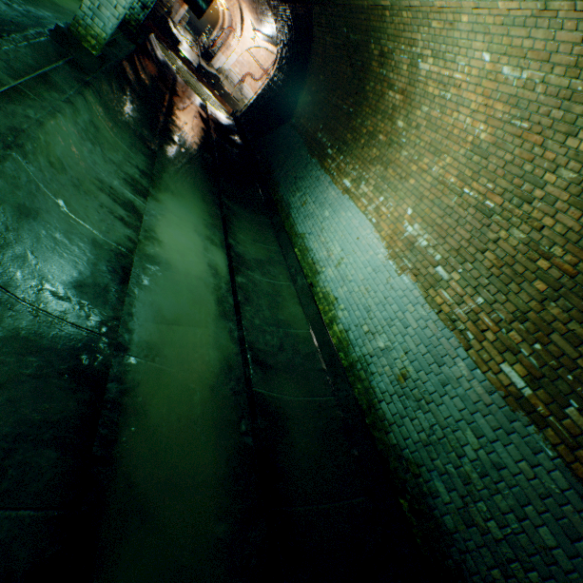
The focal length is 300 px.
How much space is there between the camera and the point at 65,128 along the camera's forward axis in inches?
139

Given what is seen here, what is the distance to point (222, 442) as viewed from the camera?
2989 mm

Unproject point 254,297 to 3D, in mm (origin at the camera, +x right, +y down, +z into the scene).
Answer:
(-629, 99, 5207)

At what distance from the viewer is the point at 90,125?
4228 mm

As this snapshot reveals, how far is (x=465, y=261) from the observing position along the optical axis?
4.13 m

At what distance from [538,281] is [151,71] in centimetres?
1134

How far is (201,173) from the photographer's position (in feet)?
24.9

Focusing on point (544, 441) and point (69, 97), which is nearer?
point (544, 441)

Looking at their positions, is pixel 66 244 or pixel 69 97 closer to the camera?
pixel 66 244

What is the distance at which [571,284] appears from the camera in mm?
3130

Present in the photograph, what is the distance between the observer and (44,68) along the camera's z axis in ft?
12.8

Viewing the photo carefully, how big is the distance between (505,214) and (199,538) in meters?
4.69

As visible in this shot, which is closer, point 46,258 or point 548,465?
point 46,258

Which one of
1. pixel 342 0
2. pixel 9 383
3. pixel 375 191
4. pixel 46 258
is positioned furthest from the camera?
pixel 342 0

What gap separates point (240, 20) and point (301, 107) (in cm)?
2018

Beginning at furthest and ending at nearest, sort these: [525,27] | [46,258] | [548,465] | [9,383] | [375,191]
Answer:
[375,191]
[525,27]
[548,465]
[46,258]
[9,383]

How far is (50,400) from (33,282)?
94cm

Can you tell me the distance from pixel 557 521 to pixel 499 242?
2908mm

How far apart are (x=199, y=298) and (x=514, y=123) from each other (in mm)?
4566

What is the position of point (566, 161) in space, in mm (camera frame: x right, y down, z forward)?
(2918, -1382, 3201)

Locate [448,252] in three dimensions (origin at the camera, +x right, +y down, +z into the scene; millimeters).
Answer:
(2266, -561, 4363)

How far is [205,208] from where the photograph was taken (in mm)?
6413

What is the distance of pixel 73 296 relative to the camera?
8.46 feet
